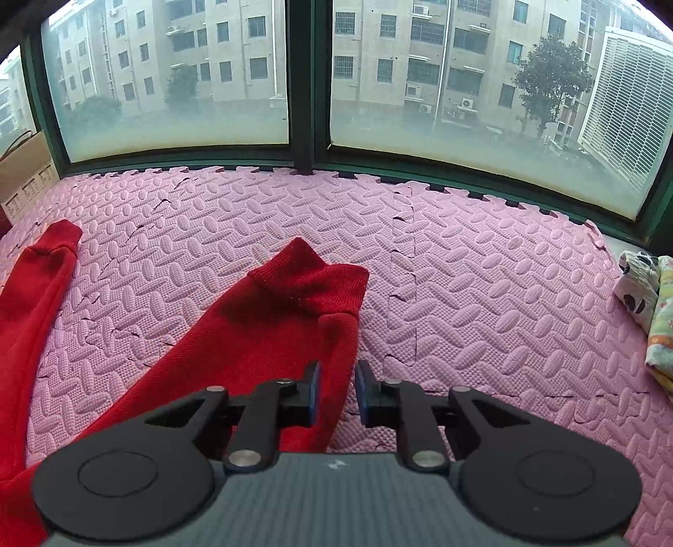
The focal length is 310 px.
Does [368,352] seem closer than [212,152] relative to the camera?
Yes

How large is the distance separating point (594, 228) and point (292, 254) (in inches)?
17.05

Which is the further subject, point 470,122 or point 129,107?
point 129,107

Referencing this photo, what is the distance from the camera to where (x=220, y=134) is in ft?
1.395

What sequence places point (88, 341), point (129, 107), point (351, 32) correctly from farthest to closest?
point (129, 107)
point (351, 32)
point (88, 341)

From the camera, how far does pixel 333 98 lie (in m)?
0.361

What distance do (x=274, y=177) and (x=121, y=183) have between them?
26.3 cm

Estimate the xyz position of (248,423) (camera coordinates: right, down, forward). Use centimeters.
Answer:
(-2.2, 3.3, 7.2)

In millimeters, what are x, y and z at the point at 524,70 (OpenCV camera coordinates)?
(244, -287, 272)

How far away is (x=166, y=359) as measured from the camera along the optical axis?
0.539 feet

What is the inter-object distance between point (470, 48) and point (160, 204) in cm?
44.2

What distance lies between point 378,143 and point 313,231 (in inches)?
7.84

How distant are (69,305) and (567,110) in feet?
2.134

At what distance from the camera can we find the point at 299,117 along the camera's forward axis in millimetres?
351

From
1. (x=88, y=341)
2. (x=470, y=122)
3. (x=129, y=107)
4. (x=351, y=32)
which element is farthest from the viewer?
(x=129, y=107)

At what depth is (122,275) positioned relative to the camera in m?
0.256

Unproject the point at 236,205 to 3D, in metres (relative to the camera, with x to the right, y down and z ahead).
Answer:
(-0.112, -0.096, 0.330)

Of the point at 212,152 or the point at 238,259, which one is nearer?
the point at 238,259

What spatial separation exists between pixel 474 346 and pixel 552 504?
0.187 metres

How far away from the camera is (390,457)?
0.181ft

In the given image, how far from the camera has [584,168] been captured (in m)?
0.341

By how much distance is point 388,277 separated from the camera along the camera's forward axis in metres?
0.258

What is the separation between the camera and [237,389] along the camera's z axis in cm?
17.2
